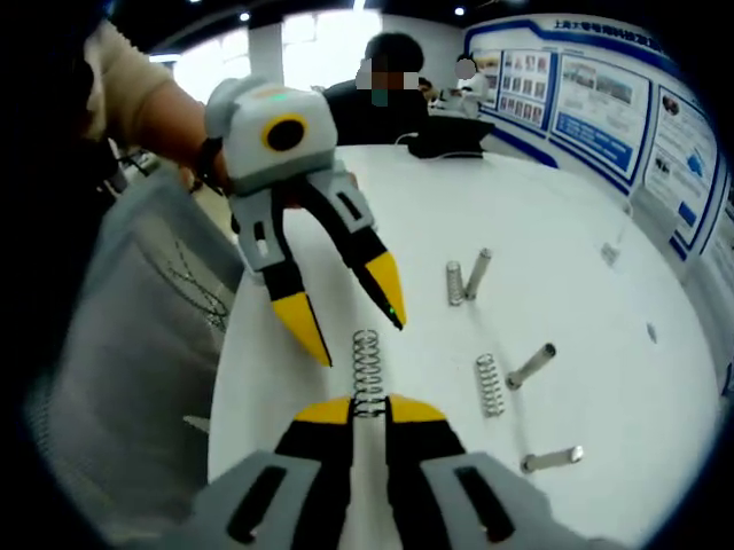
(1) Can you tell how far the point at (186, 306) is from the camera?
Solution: 0.246 m
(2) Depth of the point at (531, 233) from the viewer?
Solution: 0.321 m
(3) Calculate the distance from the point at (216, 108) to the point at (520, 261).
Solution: 0.348 m
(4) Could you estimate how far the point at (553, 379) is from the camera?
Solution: 0.163 m
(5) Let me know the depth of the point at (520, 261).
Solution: 0.272 m
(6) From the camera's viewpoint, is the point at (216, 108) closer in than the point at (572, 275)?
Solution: Yes
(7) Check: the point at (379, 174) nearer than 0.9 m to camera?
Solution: Yes
